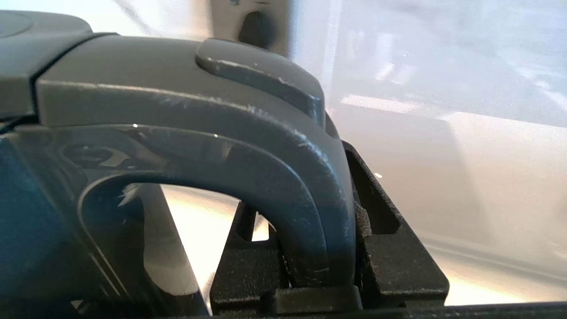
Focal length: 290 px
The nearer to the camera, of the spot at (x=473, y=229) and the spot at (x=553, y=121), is the spot at (x=553, y=121).
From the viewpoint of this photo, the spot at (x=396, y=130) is 281 mm away.
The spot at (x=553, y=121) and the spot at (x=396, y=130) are 122 mm apart.
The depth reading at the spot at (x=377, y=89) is 266 mm.
